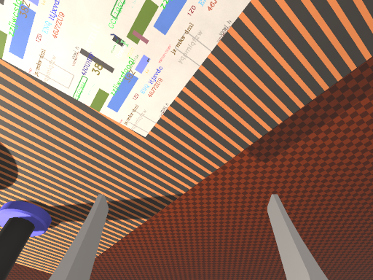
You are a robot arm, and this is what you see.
Please tell me the depth of the spot at (218, 196) as seen from the camera. In cm, please. Tell me briefly.
The depth is 162.5 cm.

Does the camera see the spot at (94, 10) from a shorter distance than the spot at (60, 259)? Reply YES or NO.
YES

The spot at (324, 14) and the spot at (346, 110): which is further from the camera? Tell me briefly.
My answer is the spot at (346, 110).

depth from camera for the spot at (127, 10)
In cm, please. Tell me briefly.
Its depth is about 22.6 cm.

